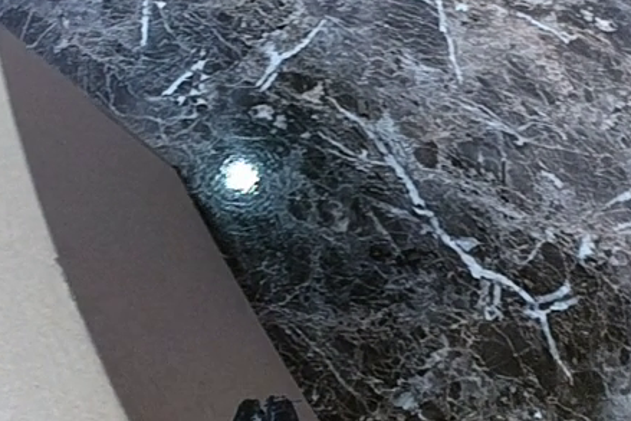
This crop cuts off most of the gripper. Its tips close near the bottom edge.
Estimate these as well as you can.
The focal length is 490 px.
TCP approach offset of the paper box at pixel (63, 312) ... 1 inch
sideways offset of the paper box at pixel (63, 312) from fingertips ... Left by 2 inches
